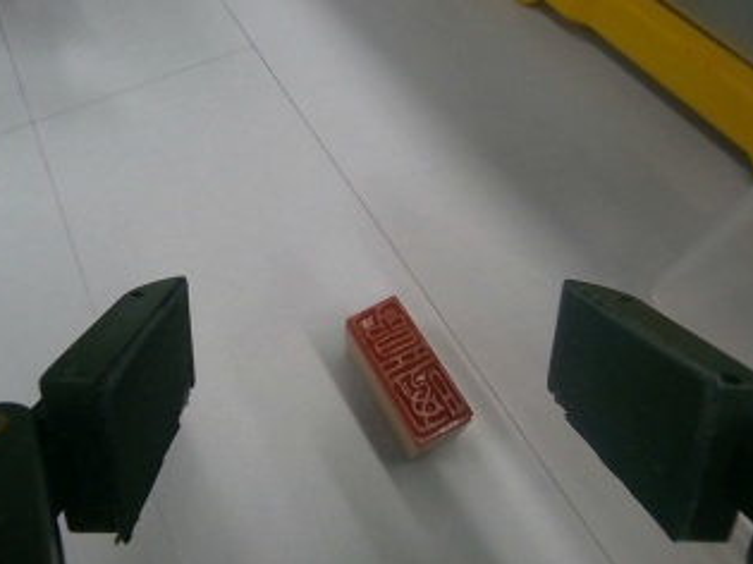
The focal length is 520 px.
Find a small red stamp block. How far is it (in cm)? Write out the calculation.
Location: (424, 407)
Opposite edges: (369, 309), (443, 440)
Apparent size = √((443 - 369)² + (440 - 309)²) = 150 px
Actual size ≈ 3.6 cm
Distance = focal length × actual size / apparent size = 520 × 3.6 / 150 = 12.5 cm
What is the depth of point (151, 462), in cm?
7.9
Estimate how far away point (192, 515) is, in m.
0.132
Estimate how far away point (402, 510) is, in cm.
13.1
